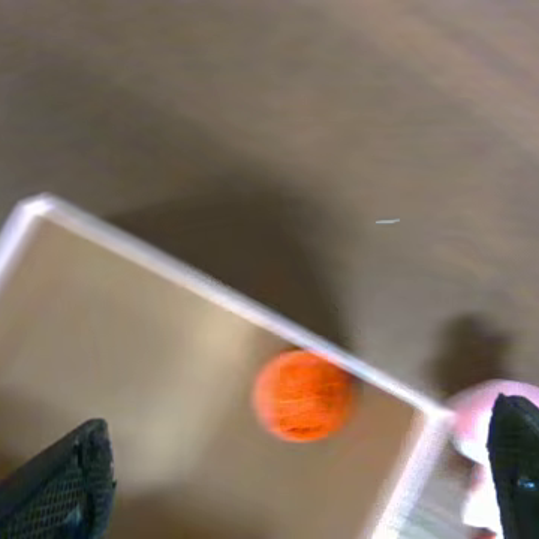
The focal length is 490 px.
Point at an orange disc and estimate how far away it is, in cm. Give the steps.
Pixel: (301, 388)
Edges: (302, 351), (302, 440)
Apparent size = 440 − 351 = 89 px
Actual size ≈ 5.1 cm
Depth = focal length × actual size ÷ apparent size = 490 × 5.1 ÷ 89 = 28.1 cm
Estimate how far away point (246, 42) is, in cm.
29.3
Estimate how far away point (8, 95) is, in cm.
26.6
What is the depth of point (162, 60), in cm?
28.3
